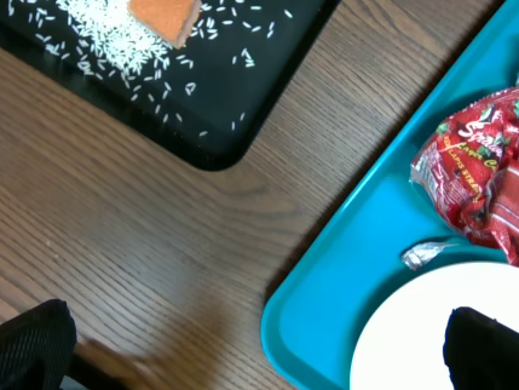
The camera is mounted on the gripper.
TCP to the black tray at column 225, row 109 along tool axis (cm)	21.1
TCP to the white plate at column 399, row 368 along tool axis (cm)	13.9
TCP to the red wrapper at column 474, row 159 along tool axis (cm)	18.0
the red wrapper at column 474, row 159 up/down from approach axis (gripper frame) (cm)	3.2 down
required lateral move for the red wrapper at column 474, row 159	right
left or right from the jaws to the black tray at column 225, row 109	left
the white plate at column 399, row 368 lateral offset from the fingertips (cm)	10.9 to the right
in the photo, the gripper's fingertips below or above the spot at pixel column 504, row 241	below
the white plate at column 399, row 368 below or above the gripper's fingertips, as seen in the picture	below
